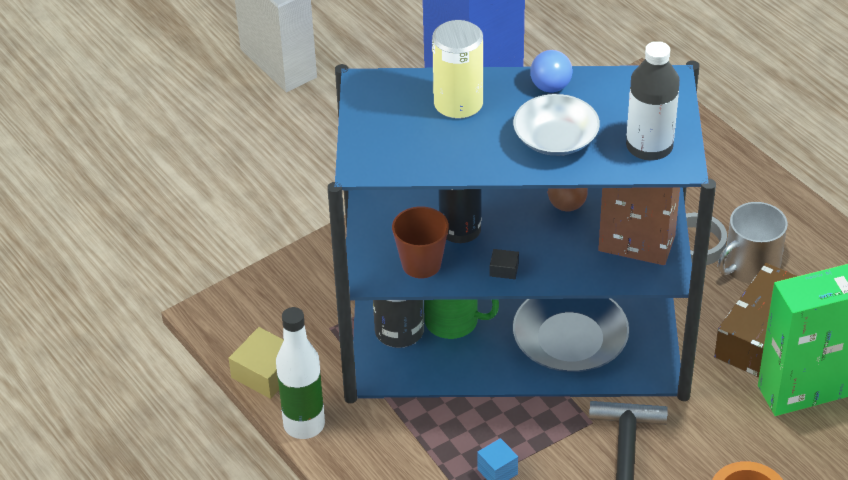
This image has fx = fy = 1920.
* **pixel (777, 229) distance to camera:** 2.94 metres.
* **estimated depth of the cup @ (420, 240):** 2.68 metres.
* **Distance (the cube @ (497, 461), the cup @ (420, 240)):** 0.32 metres.
